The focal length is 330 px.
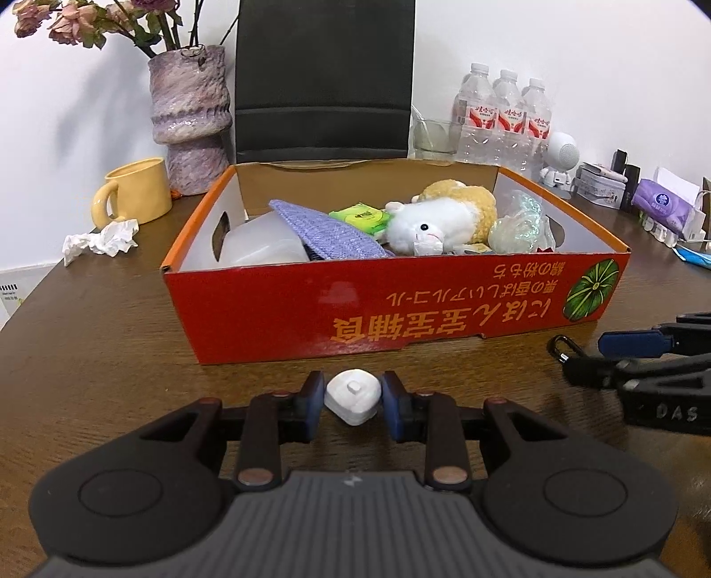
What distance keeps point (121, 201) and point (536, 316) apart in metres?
0.489

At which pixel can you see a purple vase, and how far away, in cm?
(191, 120), 39.3 cm

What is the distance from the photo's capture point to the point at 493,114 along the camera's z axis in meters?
0.485

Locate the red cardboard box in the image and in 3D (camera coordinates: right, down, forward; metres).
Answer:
(400, 311), at (0.026, 0.008, 0.189)

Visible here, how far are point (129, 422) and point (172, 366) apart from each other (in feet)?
0.164

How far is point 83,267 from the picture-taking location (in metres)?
0.294

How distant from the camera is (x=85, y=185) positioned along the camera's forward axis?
0.520 metres

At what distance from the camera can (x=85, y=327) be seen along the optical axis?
8.54 inches

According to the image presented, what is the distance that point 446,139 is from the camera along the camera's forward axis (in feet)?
1.762

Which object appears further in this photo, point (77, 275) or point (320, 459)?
point (77, 275)

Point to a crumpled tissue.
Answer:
[102, 238]

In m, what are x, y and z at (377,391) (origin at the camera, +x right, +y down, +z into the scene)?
(0.010, 0.041, 0.143)

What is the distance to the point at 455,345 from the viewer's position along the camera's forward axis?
21.7cm

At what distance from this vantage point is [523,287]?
19.4 centimetres

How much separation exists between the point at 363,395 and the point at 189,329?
0.106m

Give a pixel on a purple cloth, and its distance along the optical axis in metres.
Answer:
[329,231], 0.227 metres

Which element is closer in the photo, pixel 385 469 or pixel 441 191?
pixel 385 469

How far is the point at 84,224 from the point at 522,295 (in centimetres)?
84.3

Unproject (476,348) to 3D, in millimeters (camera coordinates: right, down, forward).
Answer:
(83, 34, 215)

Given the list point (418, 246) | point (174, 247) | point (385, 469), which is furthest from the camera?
point (418, 246)

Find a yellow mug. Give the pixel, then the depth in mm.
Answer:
(133, 191), 356 mm

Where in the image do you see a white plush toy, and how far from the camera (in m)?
(427, 227), 0.277 m

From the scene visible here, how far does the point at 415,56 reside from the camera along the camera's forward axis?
0.469 metres
